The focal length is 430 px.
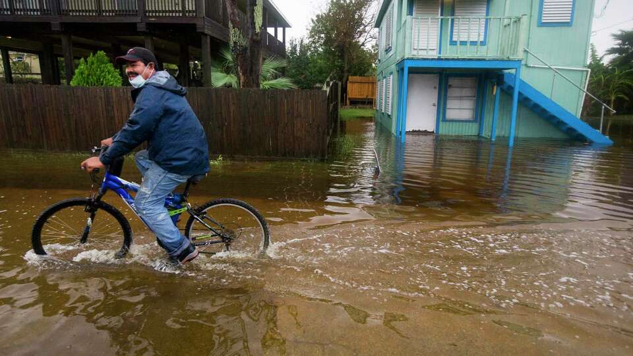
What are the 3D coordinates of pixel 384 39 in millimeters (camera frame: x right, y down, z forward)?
(3306, -6757, 20812)

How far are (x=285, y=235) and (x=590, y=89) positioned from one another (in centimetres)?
3067

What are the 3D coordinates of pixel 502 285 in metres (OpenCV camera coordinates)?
(1.58, 0.91, 3.61)

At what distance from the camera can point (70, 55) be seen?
13750 mm

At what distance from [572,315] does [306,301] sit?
1.97m

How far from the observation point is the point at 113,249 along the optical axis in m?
4.20

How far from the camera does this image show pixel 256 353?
2662 mm

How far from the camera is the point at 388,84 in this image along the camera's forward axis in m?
18.3

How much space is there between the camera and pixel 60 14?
13141mm

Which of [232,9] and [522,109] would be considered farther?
[522,109]

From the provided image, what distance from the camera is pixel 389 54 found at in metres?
18.2

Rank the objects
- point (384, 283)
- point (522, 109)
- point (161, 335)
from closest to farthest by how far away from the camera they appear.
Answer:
point (161, 335), point (384, 283), point (522, 109)

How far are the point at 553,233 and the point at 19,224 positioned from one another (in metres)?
6.23

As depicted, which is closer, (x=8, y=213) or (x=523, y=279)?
(x=523, y=279)

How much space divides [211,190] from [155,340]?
422 cm

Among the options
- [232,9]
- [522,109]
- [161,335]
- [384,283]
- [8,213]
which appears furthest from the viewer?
[522,109]

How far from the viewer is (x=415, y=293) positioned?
3.46 metres

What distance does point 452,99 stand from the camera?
1573 cm

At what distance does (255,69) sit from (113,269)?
6953 millimetres

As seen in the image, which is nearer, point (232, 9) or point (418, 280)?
point (418, 280)

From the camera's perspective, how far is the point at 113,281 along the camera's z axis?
3.62 metres

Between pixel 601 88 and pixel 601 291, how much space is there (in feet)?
99.3

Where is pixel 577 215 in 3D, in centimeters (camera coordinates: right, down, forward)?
(346, 50, 565)
